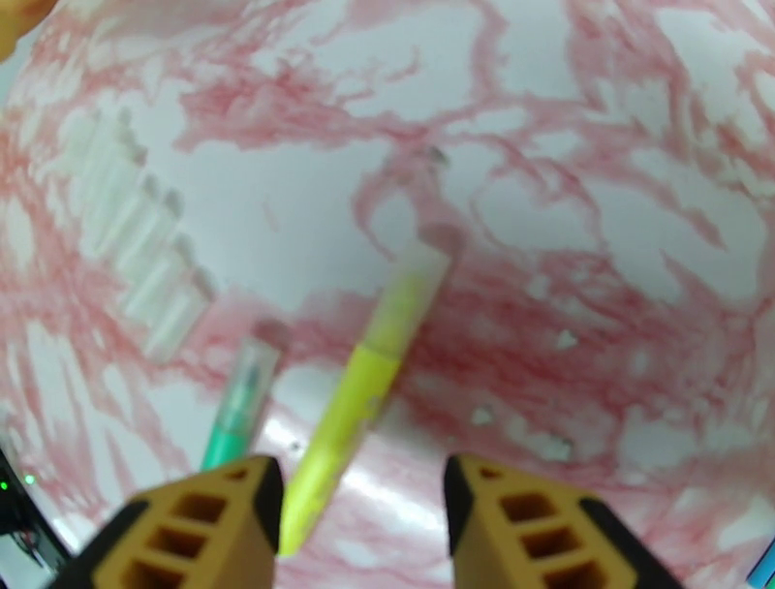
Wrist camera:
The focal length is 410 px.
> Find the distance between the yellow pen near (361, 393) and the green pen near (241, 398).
1.8 inches
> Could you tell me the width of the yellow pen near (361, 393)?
0.6 inches
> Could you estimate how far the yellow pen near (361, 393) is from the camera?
4.8 inches
